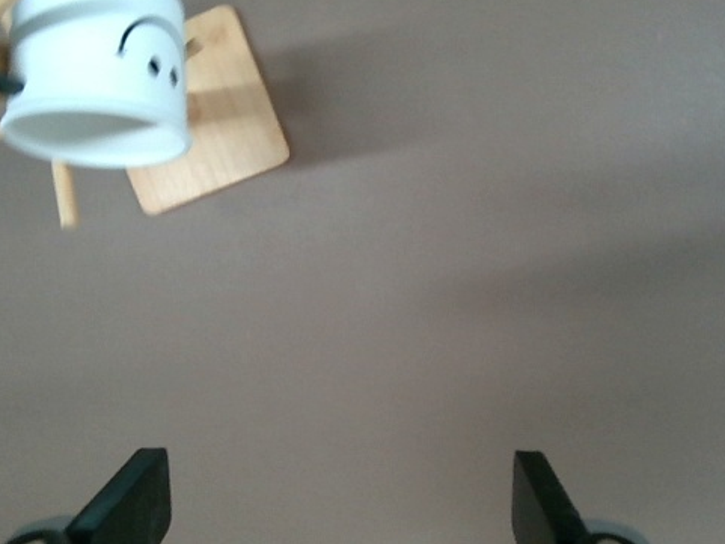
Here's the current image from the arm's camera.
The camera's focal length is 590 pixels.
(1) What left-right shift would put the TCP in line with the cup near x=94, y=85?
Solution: 12 centimeters to the left or so.
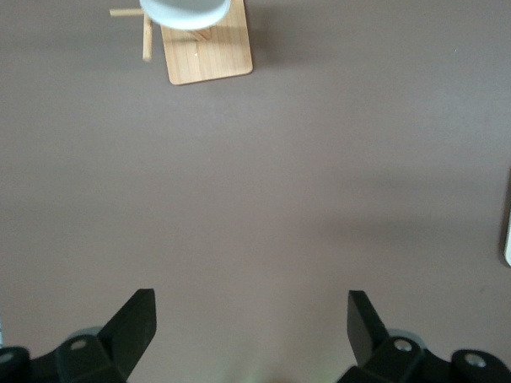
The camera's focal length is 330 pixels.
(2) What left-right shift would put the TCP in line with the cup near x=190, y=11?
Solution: 8 centimeters to the left or so.
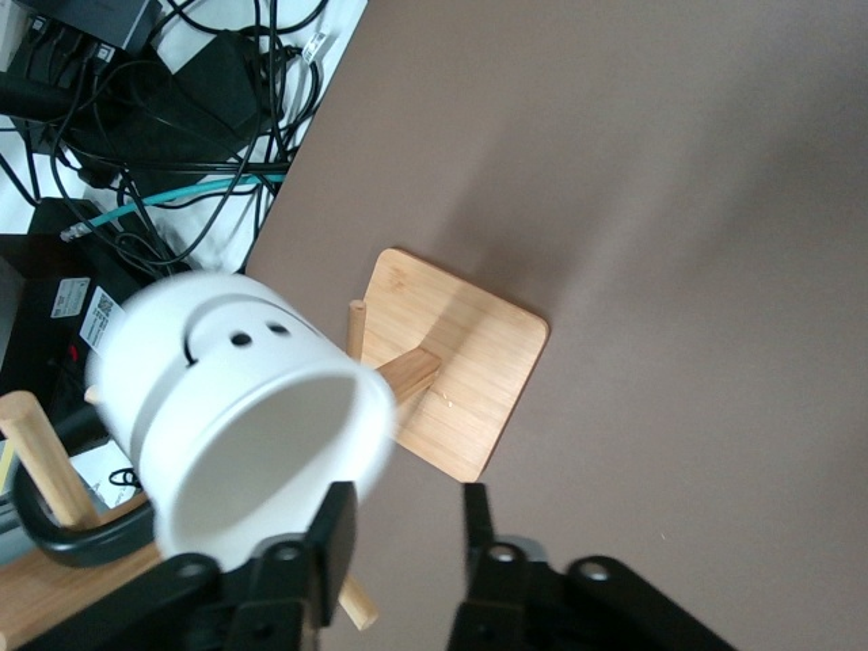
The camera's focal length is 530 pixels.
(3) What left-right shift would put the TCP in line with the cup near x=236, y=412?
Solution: 5 centimeters to the left or so.
